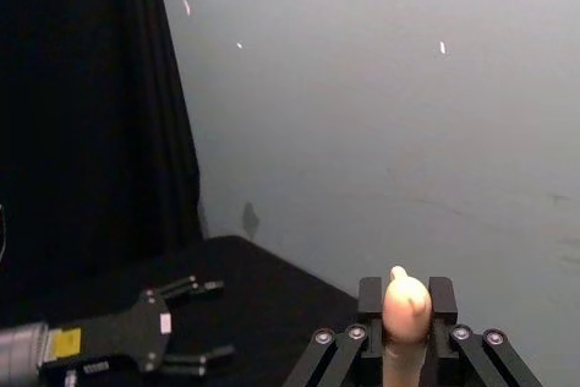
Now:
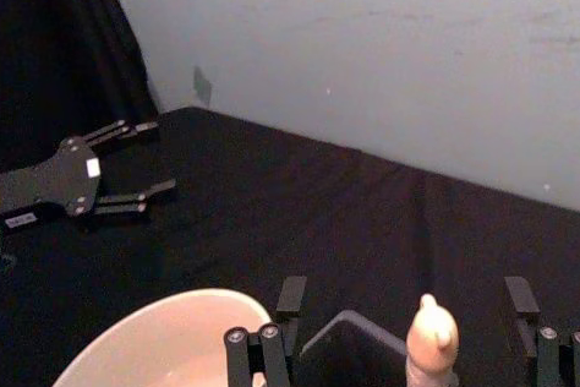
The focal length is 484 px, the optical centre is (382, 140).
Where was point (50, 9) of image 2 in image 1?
[133, 132]
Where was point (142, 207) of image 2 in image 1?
[202, 370]
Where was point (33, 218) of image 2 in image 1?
[106, 367]
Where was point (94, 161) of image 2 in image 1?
[167, 316]
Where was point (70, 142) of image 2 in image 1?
[148, 294]
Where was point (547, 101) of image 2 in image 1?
[575, 314]
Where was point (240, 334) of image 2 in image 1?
on the gripper
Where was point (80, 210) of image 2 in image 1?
[149, 366]
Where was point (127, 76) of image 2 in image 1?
[183, 197]
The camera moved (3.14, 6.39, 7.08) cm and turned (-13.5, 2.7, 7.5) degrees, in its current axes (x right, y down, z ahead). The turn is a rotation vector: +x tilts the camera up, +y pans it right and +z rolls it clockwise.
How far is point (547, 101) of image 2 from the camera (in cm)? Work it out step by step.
Same point in image 1: (575, 314)
Lens distortion: small
Without the rotation = (575, 314) rotated by (13.5, -2.7, -7.5) degrees = (553, 169)
Disparity in y = 169 - 101 = 68 px
Pixels from centre = 169 - 140 = 29 px
Depth = (focal length · move down - pixels from centre · move ahead) / disparity = (484 · 6.39 - 29 · 7.08) / 68 = (3092.76 - 205.32) / 68 = 2887.44 / 68 = 42.5 cm
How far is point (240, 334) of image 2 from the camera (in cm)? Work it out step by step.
Same point in image 1: it moves with the camera, so can't triangulate
Estimated depth ≈ 13.5 cm
